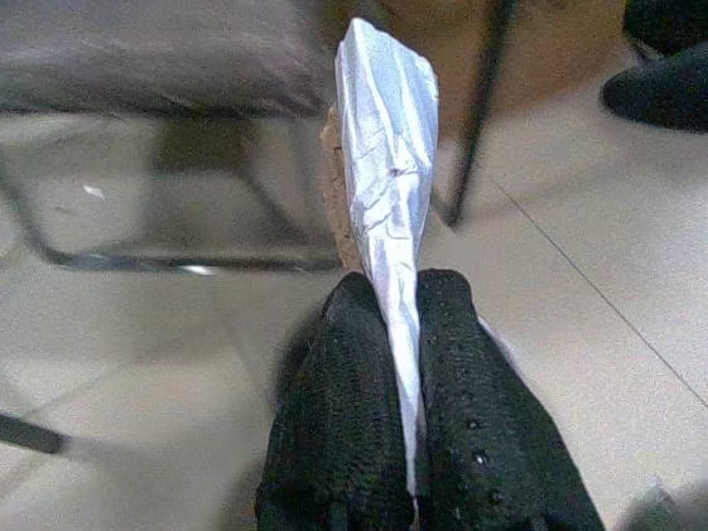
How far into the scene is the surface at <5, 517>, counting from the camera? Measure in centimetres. roughly 67.8 centimetres
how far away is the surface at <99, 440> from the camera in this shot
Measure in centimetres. roughly 73.4 centimetres
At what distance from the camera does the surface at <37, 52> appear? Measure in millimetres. roughly 515 millimetres
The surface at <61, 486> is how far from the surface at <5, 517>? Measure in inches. roughly 2.8 inches
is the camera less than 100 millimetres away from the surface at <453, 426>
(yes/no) yes
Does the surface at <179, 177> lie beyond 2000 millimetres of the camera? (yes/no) no
